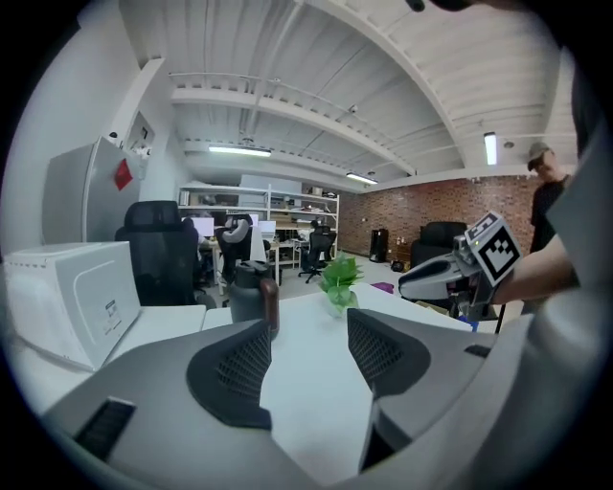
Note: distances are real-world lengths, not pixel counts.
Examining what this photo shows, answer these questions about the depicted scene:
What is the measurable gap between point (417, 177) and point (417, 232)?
5.258ft

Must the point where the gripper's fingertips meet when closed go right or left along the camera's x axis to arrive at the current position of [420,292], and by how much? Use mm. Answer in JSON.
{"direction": "right", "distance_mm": 160}

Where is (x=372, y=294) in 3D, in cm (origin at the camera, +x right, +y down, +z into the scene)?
(32.1, 26.6, 67.2)

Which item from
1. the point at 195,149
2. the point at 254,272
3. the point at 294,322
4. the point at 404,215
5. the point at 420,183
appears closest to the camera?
the point at 254,272

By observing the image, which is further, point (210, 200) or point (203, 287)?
point (210, 200)

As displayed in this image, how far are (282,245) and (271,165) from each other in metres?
2.18

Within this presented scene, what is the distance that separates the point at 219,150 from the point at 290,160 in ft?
5.71

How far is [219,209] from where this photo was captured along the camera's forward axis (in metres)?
2.63

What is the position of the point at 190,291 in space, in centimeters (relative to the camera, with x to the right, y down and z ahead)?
(-68.3, 28.7, 67.3)

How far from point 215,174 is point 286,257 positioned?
3089 mm

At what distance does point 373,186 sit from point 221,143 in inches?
187.98

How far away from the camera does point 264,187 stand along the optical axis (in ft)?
14.88

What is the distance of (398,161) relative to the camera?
2.94 meters

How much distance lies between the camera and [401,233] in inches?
160.20

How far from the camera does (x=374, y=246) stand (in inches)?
182.30

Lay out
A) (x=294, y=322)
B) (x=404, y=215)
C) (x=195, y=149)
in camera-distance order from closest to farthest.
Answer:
1. (x=294, y=322)
2. (x=195, y=149)
3. (x=404, y=215)

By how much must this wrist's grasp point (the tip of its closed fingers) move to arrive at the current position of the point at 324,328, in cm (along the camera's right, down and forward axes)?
(4.3, 22.8, 31.3)

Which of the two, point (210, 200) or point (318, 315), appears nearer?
point (318, 315)

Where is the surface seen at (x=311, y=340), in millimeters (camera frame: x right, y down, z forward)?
(9, 286, 371)

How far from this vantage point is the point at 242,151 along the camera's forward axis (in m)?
2.31

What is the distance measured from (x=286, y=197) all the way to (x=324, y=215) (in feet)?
3.90

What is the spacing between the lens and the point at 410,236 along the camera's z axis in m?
3.84

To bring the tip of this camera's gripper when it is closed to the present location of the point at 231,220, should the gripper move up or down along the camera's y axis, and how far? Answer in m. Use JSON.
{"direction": "up", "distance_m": 0.283}

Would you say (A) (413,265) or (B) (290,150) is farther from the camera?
(B) (290,150)

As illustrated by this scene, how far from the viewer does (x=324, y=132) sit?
2.42 meters

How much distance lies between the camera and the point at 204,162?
9.026 ft

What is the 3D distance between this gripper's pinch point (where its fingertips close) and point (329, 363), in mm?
306
